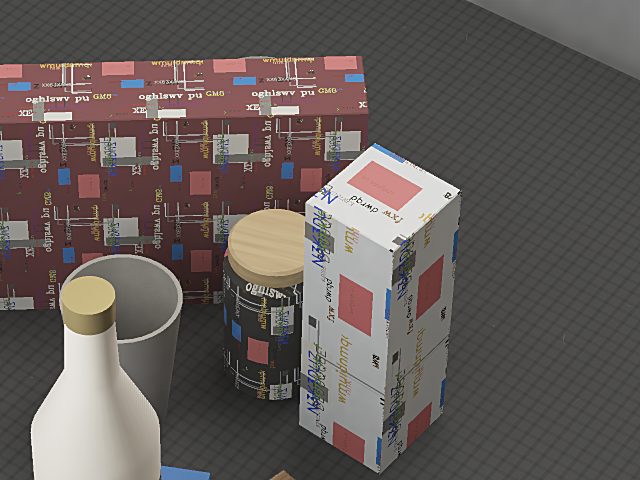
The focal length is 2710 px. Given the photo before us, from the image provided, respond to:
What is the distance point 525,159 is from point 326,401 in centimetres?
32.4

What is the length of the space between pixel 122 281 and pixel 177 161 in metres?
0.089

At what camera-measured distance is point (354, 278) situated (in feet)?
5.622

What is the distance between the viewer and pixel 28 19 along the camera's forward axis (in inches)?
84.46

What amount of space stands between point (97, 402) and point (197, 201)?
1.078ft

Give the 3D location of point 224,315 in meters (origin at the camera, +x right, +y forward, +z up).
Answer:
(-0.065, 1.840, -0.051)

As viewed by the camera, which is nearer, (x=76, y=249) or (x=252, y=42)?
(x=76, y=249)

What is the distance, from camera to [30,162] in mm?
1821

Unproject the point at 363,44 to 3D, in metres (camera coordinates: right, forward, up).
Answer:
(0.034, 2.134, 0.154)

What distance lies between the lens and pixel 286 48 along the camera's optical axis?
6.982 feet

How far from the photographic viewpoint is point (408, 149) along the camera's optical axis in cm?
205.0

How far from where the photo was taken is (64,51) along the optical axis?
2119 millimetres

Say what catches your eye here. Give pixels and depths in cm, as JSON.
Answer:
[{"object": "jar", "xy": [264, 303], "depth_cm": 179.3}]

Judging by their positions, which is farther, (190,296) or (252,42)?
(252,42)

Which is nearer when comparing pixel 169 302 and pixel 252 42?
pixel 169 302

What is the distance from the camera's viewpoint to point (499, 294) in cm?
194.4

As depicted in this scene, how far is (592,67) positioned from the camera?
2.121 meters

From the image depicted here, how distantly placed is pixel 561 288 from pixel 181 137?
317 mm
